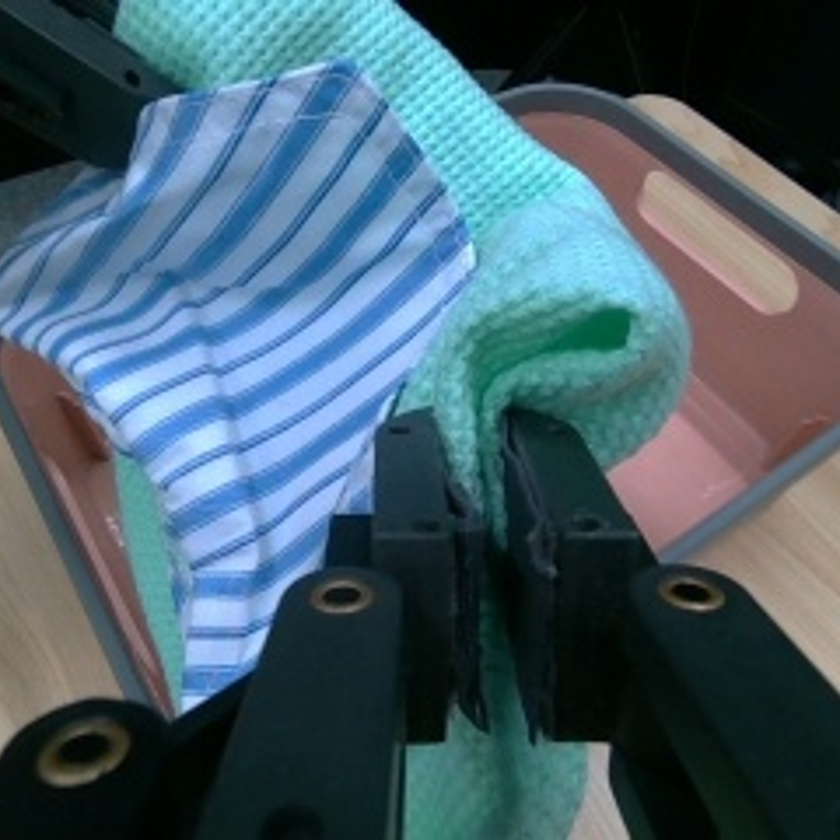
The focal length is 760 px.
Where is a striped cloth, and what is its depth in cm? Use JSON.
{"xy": [232, 281], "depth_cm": 14.1}
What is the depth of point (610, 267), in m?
0.094
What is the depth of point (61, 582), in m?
0.281
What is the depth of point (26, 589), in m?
0.279
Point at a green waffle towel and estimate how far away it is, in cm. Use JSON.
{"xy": [561, 341], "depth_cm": 9.4}
